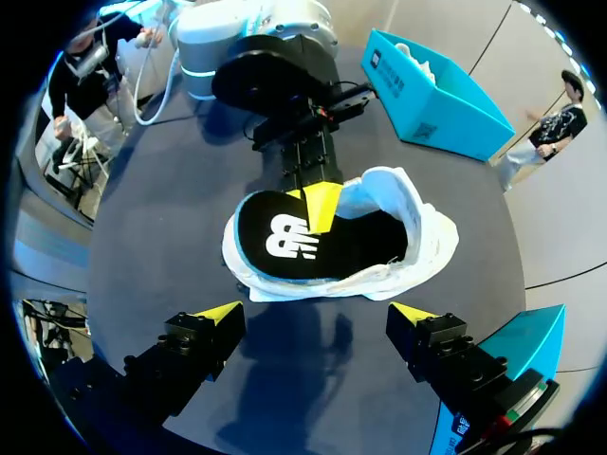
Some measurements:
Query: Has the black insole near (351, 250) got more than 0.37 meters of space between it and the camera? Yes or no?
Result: no
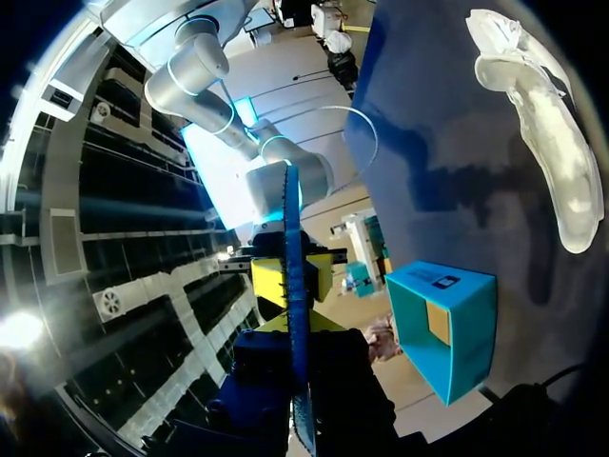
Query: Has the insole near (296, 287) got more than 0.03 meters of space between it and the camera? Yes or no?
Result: yes
